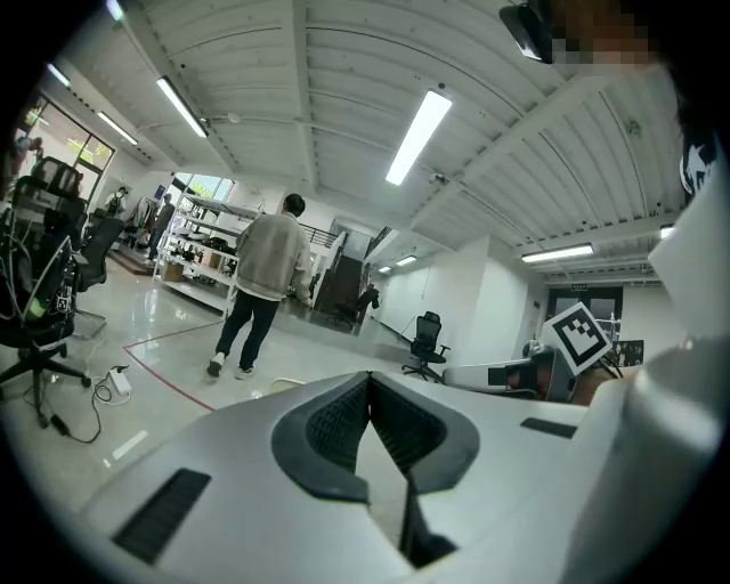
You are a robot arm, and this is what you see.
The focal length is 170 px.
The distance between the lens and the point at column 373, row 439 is 1.07m.
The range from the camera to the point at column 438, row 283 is 3.90m.
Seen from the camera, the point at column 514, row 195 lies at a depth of 1.67m.
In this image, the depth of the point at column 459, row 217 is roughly 2.64m.
